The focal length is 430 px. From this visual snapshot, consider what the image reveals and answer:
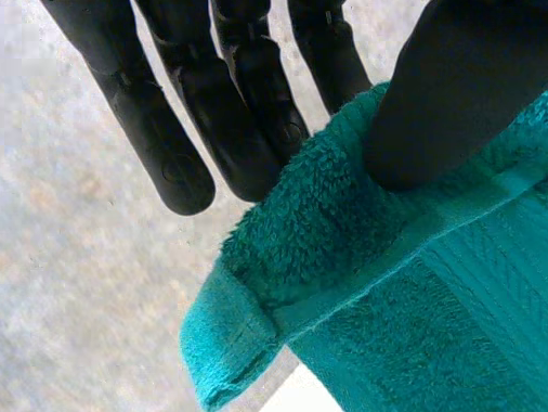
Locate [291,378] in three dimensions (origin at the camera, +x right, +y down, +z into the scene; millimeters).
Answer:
(28, 266, 654)

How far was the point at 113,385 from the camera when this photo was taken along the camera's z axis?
1.975ft

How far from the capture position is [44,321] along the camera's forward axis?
581 mm

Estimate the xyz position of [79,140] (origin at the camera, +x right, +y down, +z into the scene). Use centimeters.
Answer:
(-26.4, -8.9, 59.2)

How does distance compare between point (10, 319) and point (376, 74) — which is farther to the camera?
point (376, 74)

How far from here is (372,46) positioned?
0.703 m

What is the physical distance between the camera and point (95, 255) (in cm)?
59.7

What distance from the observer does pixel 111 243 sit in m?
0.602

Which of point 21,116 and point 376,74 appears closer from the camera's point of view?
point 21,116

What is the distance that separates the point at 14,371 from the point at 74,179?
260mm

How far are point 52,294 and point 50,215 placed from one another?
0.106m

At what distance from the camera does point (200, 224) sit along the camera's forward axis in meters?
0.632

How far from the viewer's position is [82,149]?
593mm

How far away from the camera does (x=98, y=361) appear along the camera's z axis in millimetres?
597

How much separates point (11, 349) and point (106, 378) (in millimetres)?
125

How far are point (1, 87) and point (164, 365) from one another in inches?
17.07

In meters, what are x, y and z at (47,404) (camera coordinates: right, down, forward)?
(-0.301, 0.264, 0.582)

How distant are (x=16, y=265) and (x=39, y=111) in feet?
0.672

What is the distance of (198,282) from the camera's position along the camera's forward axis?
2.071 feet

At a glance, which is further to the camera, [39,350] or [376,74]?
[376,74]

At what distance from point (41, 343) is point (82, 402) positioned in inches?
3.89
